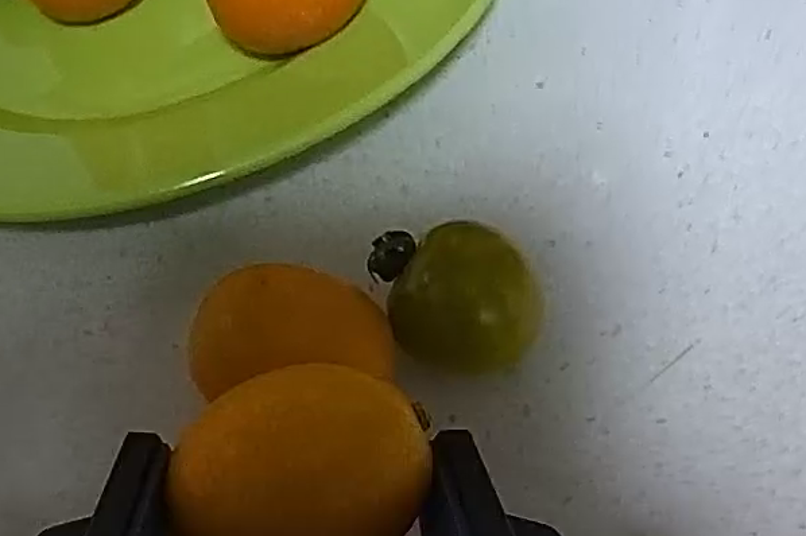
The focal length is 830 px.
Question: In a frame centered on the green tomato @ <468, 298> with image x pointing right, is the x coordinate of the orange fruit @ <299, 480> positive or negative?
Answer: Negative.

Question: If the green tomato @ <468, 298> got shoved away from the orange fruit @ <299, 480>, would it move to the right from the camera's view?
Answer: Yes.

